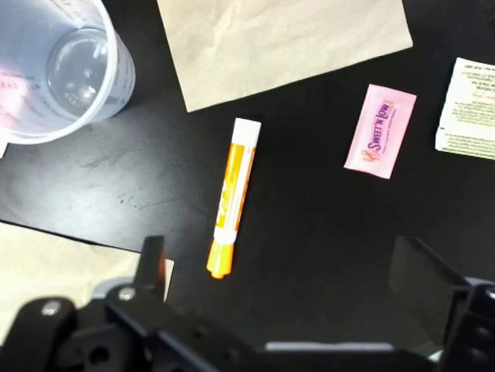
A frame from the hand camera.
Operator: If the wrist rolled 180 degrees so the camera is upside down, would the translucent whitish cup show up to the left or right of the pink packet located at column 387, row 103?
Robot: right
Operator: If this photo were rotated 90 degrees counterclockwise, would the pink packet located at column 387, row 103 end up above or below the translucent whitish cup?
Robot: above
